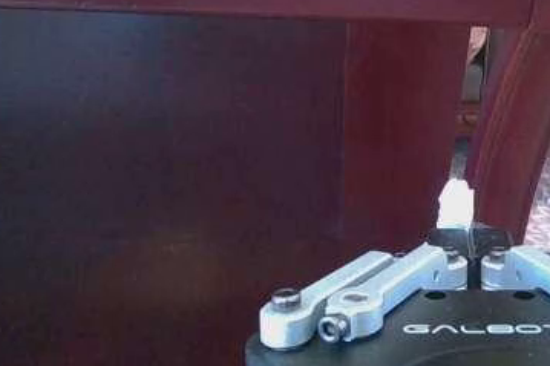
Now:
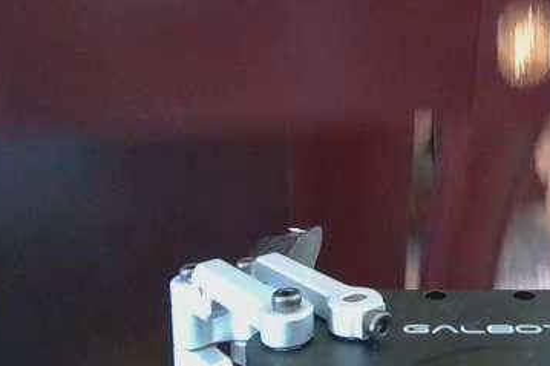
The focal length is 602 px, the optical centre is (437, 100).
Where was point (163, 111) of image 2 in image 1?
out of view
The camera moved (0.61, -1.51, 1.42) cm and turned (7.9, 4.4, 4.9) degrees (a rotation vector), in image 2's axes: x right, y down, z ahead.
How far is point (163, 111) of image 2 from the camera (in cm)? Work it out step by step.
Match in image 1: out of view, so can't triangulate
Depth by eye ≈ 34.7 cm
